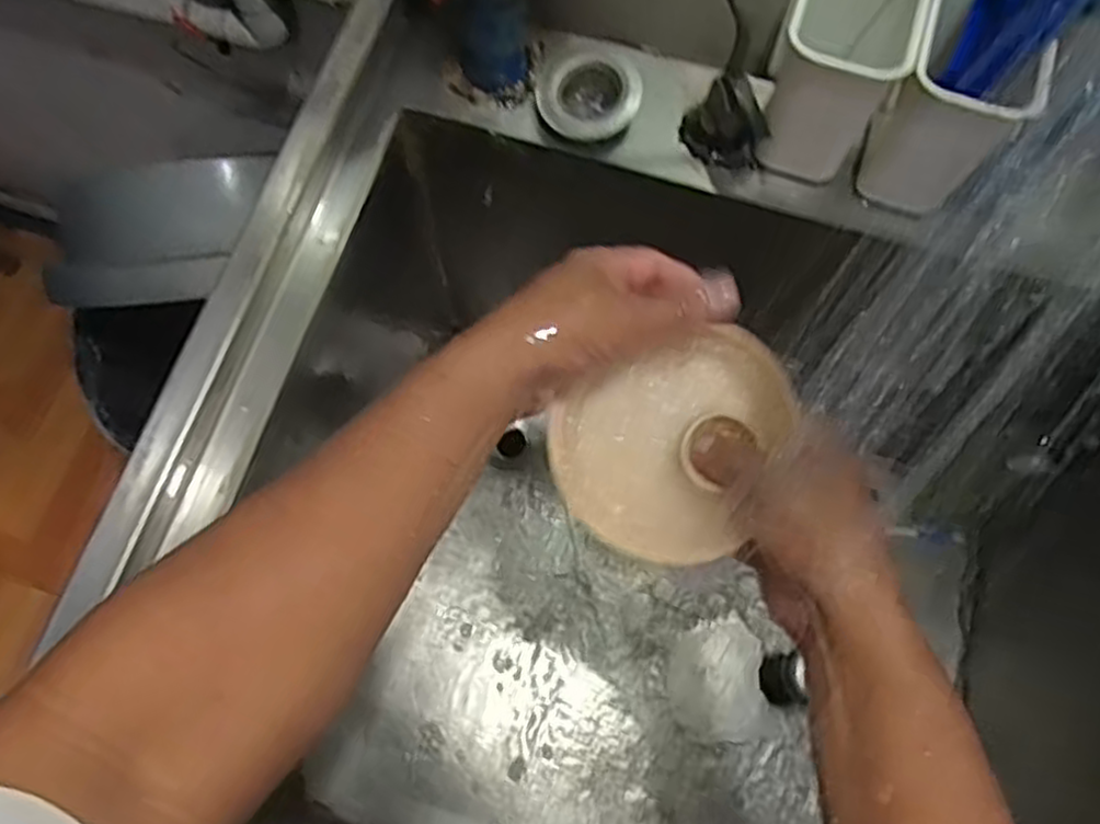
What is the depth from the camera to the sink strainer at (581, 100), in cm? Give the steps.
Opposite edges: (533, 91), (643, 91)
Real span across the line of sight ≈ 7.6 cm
Apparent span = 643 - 533 = 110 px
Focal length ≈ 800 px
Distance from the camera = focal length * real span / apparent span = 800 * 7.6 / 110 = 55.3 cm
